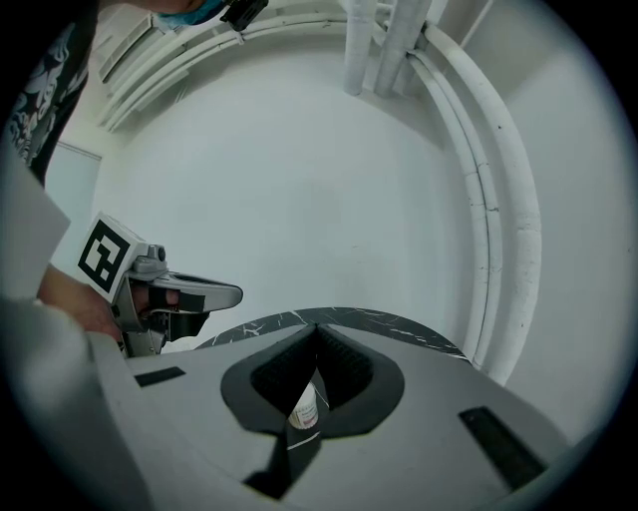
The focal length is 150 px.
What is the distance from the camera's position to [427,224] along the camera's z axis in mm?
655

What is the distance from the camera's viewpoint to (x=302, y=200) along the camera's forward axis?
690 mm

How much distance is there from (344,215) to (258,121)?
769 millimetres

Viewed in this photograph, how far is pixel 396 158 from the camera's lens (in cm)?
65.2

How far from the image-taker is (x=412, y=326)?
16.90 inches

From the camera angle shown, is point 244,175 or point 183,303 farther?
point 244,175

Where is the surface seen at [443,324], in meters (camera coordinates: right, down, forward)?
(0.691, 0.393, 0.659)

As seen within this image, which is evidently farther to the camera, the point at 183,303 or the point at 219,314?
the point at 219,314

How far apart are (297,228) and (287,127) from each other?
0.58 m

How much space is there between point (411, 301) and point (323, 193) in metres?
0.70

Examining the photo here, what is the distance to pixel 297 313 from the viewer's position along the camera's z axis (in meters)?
0.67

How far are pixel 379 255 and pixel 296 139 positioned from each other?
740mm

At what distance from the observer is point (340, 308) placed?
675 millimetres

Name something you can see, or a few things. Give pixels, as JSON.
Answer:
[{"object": "container", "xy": [304, 409]}]

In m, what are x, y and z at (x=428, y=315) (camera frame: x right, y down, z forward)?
(0.578, 0.326, 0.670)

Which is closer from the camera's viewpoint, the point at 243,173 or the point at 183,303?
the point at 183,303

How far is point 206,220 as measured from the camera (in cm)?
70.7

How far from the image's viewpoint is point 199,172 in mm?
696
